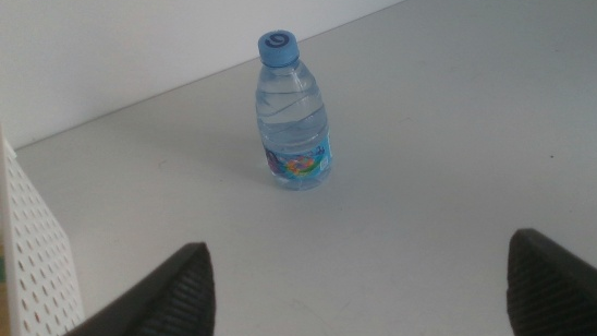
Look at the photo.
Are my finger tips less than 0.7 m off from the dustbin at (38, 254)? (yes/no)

Yes

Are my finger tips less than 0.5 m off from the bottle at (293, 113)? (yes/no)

Yes

